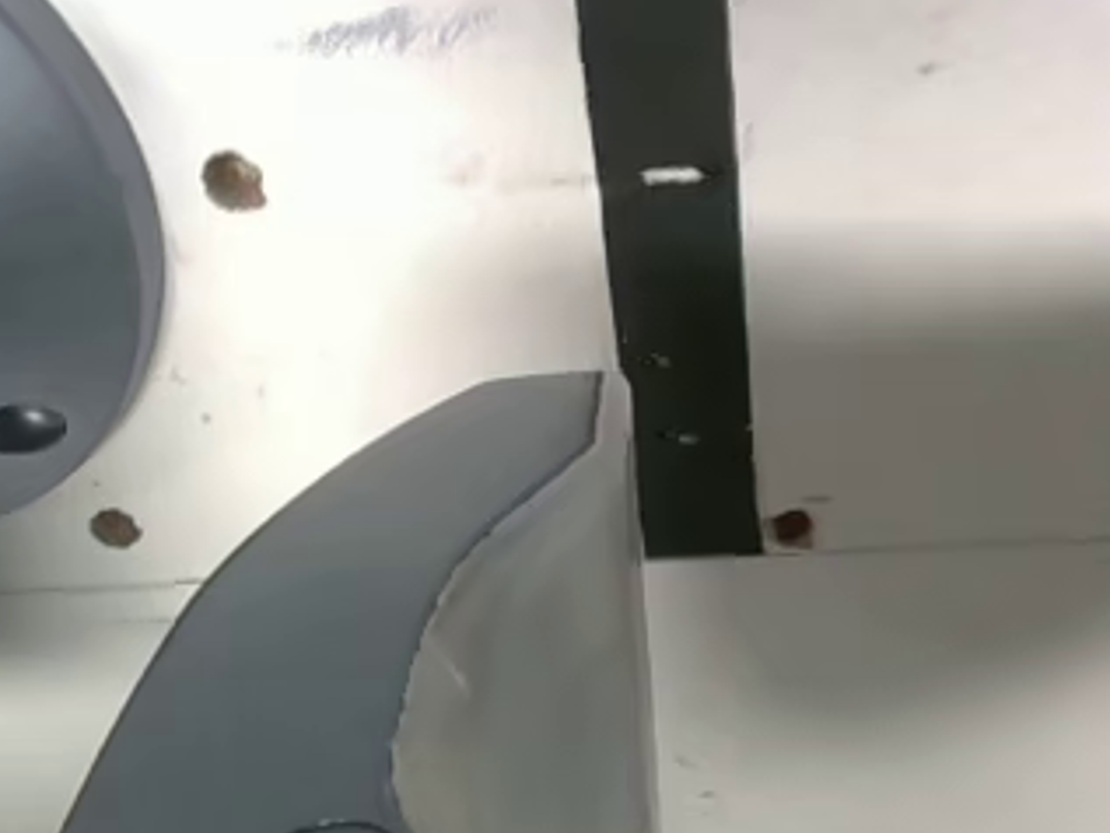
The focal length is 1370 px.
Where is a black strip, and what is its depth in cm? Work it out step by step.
Pixel: (660, 131)
Edges: (589, 119), (732, 105)
Size in the image = sqrt((732 - 589)**2 + (119 - 105)**2) = 144 px
Actual size ~ 2.0 cm
Depth = focal length * actual size / size in the image = 1370 * 2.0 / 144 = 19.0 cm
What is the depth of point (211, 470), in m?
0.226
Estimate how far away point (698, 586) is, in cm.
23.7
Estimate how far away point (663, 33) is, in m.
0.182
